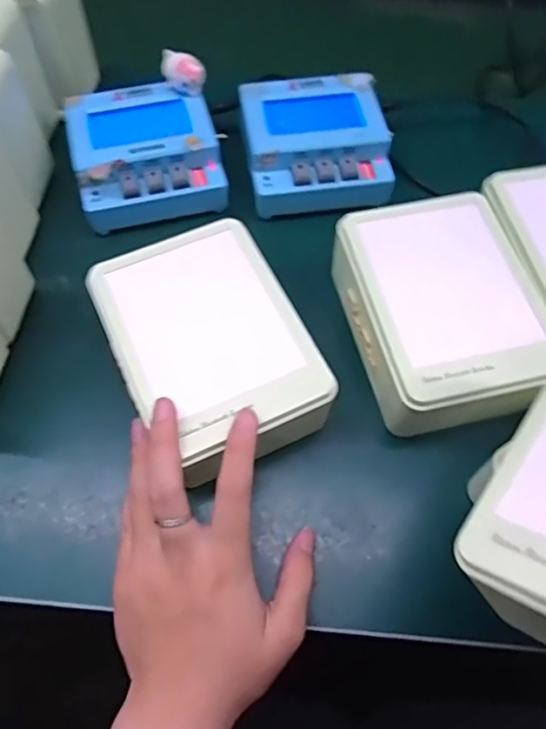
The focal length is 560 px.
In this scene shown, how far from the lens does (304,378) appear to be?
0.315m

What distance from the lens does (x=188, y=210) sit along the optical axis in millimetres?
417

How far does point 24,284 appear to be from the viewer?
0.379 m

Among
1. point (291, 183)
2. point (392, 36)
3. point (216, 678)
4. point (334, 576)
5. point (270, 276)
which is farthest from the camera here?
point (392, 36)

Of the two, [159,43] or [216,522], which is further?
[159,43]

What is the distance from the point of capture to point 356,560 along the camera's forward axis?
12.53 inches

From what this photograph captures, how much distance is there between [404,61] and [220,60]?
0.224 meters

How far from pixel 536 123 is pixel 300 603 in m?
0.484

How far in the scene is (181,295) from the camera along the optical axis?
33.9 cm

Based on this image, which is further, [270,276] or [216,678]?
[270,276]

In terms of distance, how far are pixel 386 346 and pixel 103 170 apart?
0.754ft

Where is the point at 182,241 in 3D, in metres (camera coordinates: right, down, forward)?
(-0.058, -0.078, 0.357)

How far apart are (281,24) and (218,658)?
0.685m

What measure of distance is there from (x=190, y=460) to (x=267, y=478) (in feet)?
0.209

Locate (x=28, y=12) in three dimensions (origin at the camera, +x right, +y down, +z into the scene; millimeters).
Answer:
(-172, -246, 395)

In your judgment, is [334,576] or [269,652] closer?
[269,652]

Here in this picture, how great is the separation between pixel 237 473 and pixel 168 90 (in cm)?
30.0

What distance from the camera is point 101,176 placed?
390mm

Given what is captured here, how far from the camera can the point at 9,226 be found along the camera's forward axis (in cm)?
36.9

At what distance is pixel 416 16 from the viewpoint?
622 mm

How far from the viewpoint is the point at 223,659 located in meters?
0.269

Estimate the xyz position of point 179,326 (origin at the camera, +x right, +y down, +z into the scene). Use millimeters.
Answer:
(-55, -22, 329)

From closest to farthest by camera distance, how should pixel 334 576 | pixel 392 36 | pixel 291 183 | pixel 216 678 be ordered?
pixel 216 678, pixel 334 576, pixel 291 183, pixel 392 36
